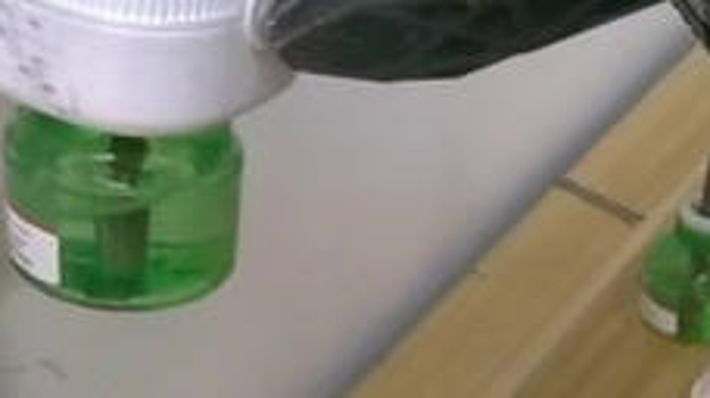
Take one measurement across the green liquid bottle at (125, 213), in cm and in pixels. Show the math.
Real span ≈ 3.8 cm
Edge pixels: (8, 204), (238, 222)
Span in pixels = √((238 - 8)² + (222 - 204)²) = 231 px
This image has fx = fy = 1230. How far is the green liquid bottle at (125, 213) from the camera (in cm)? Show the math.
Depth = focal length · real span / span in pixels = 1230 · 3.8 / 231 = 20.2 cm
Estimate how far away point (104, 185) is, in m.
0.199
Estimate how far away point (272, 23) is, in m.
0.186
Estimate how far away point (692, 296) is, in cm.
49.5
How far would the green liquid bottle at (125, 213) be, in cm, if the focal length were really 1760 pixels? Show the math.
Depth = focal length · real span / span in pixels = 1760 · 3.8 / 231 = 29.0 cm
